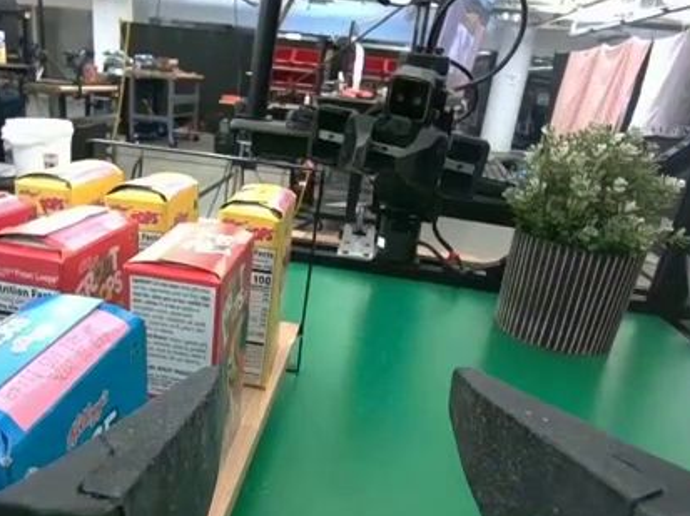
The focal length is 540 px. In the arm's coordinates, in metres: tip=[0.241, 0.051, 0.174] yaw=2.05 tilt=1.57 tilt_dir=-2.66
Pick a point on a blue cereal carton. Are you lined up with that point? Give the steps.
Blue cereal carton: at (39, 383)
Where the gripper would land if lowered vertically: below the picture
Gap right in the picture ≈ -0.069 m
Gap up in the picture ≈ 0.018 m
Picture right, in the arm's axes = (cos(yaw), sin(yaw)) = (cos(2.05), sin(2.05)) = (-0.461, 0.887)
Picture up, in the arm's axes = (-sin(yaw), cos(yaw)) = (-0.887, -0.461)
Move = gap right * picture right + gap up * picture up = -0.069 * (-0.461, 0.887) + 0.018 * (-0.887, -0.461) = (0.016, -0.070) m
Goal = tip + move = (0.241, 0.051) + (0.016, -0.070) = (0.257, -0.019) m
Length of the move = sqrt(0.016^2 + (-0.070)^2) = 0.072 m
Lined up (within 0.02 m)? 0.072 >= 0.02, so no
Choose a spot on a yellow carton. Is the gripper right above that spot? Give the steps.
Yellow carton: at (258, 209)
Where the gripper would land if lowered vertically: below the picture
Gap right in the picture ≈ -0.030 m
Gap up in the picture ≈ 0.230 m
Picture right, in the arm's axes = (cos(yaw), sin(yaw)) = (cos(2.05), sin(2.05)) = (-0.461, 0.887)
Picture up, in the arm's axes = (-sin(yaw), cos(yaw)) = (-0.887, -0.461)
Move = gap right * picture right + gap up * picture up = -0.030 * (-0.461, 0.887) + 0.230 * (-0.887, -0.461) = (-0.190, -0.133) m
Goal = tip + move = (0.241, 0.051) + (-0.190, -0.133) = (0.051, -0.082) m
Length of the move = sqrt((-0.190)^2 + (-0.133)^2) = 0.232 m
Lined up (within 0.02 m)? 0.232 >= 0.02, so no
